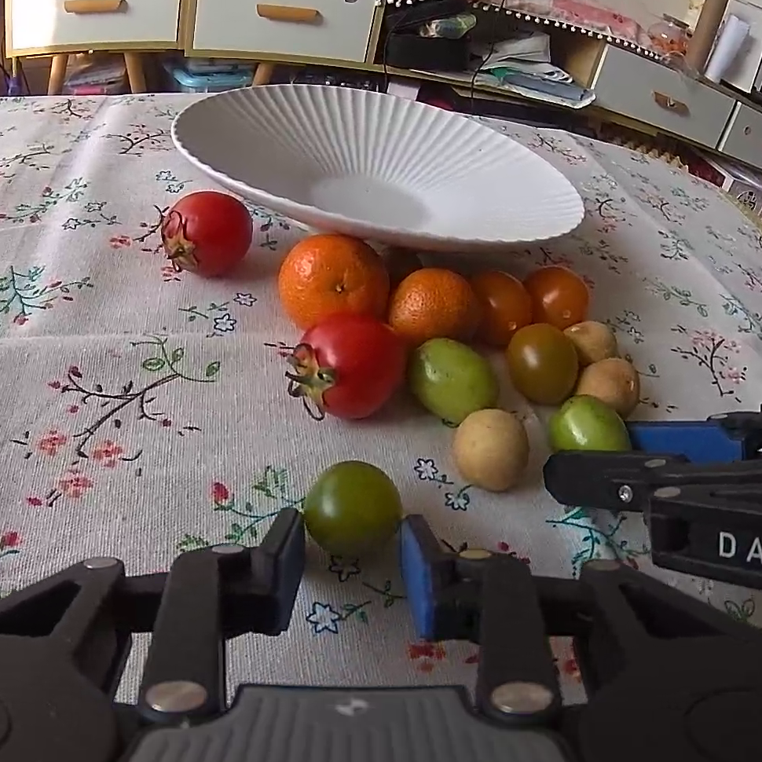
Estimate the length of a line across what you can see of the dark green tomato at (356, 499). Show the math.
Actual span ≈ 2.8 cm
Edge pixels: (333, 556), (371, 464)
Span in pixels = √((371 − 333)² + (556 − 464)²) = 100 px
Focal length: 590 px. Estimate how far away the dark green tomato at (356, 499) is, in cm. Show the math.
Depth = focal length × actual span / span in pixels = 590 × 2.8 / 100 = 16.5 cm
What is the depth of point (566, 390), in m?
0.216
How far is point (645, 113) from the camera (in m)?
1.211
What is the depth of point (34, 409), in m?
0.181
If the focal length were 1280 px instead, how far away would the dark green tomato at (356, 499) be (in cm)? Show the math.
Depth = focal length × actual span / span in pixels = 1280 × 2.8 / 100 = 35.8 cm
